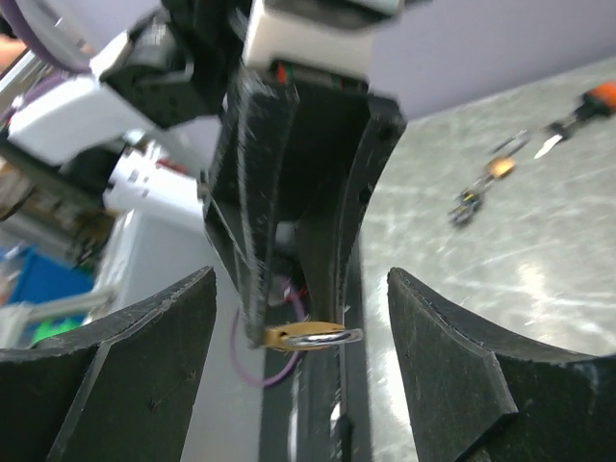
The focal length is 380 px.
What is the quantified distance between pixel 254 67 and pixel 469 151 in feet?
1.716

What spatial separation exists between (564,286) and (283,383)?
1.269 feet

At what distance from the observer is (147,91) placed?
25.5 centimetres

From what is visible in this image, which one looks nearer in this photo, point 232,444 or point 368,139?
point 368,139

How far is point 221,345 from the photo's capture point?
61.9 cm

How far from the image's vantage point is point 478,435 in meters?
0.067

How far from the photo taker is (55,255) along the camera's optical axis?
1.960 metres

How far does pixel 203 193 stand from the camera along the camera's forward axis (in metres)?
0.212

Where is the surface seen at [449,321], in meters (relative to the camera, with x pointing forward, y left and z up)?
(0.091, -0.032, -0.022)

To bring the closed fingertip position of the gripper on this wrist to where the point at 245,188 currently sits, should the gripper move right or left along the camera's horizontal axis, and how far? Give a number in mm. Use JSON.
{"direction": "left", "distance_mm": 25}

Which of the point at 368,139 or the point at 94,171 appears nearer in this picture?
the point at 368,139

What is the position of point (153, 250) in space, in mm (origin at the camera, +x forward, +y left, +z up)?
(825, 353, -48)

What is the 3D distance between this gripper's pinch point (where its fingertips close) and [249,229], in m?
0.037

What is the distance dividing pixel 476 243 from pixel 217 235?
417mm

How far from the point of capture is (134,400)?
8.2cm

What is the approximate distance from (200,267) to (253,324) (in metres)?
0.589

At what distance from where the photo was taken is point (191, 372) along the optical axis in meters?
0.118

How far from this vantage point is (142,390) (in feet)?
0.283

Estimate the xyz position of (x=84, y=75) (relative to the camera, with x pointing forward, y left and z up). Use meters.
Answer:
(0.298, 0.184, 0.122)

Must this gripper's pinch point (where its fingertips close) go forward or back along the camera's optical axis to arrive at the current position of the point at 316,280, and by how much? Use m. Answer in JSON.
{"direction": "forward", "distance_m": 0.059}

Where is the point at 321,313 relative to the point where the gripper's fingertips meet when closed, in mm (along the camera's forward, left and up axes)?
(51, -9, -26)

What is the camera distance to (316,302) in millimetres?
207

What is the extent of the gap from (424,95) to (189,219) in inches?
18.31

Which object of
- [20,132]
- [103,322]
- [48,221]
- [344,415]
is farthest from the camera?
[48,221]

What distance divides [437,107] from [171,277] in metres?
0.607

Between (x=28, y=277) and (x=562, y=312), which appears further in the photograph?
(x=28, y=277)

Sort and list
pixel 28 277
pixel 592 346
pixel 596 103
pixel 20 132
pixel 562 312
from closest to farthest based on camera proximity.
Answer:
pixel 20 132
pixel 592 346
pixel 562 312
pixel 596 103
pixel 28 277
